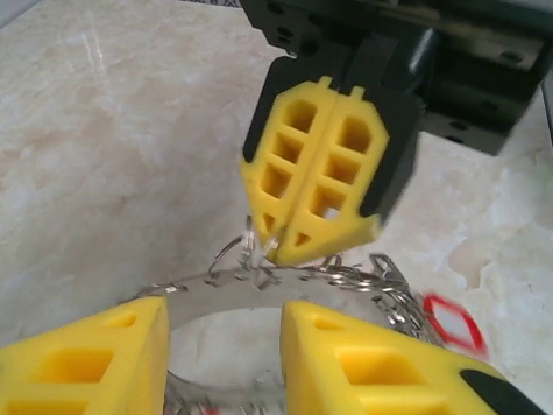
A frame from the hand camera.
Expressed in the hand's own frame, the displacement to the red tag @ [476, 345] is 6.6 in right, 6.8 in down and 5.8 in forward.
